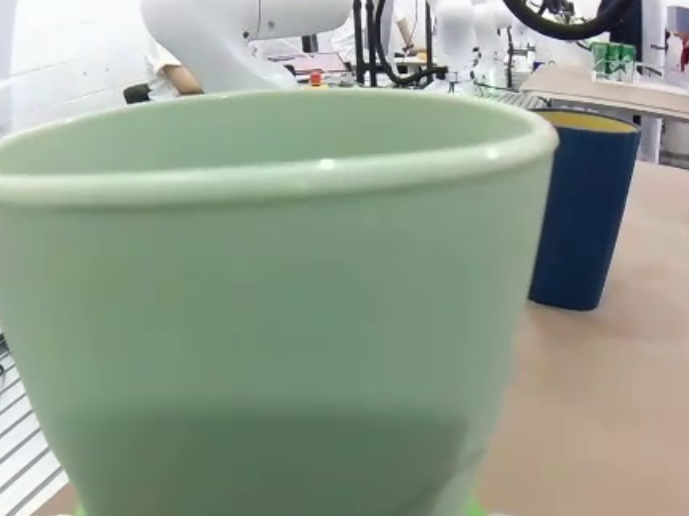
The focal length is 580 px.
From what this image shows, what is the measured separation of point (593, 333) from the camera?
32.9cm

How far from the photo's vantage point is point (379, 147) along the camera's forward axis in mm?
119

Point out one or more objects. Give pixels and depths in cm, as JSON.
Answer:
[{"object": "mint cup", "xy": [267, 339], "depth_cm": 5.5}]

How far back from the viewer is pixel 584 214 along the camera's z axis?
1.060 ft

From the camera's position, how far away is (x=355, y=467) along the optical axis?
0.065 meters

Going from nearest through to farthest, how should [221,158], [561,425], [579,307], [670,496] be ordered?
[221,158], [670,496], [561,425], [579,307]

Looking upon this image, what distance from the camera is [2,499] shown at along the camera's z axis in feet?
1.224

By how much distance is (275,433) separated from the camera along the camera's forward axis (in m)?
0.060

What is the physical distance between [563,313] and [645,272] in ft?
0.360

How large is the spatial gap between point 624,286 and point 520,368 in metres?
0.141

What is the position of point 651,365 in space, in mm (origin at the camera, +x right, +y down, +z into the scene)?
(177, 56, 296)

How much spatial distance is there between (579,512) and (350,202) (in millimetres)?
212

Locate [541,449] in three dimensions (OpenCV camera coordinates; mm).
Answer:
(91, 84, 242)

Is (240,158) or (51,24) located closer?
(240,158)

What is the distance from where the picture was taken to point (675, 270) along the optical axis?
407 millimetres

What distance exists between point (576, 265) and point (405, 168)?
1.049ft

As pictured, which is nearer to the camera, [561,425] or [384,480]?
[384,480]

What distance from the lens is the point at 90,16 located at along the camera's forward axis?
2.648 meters
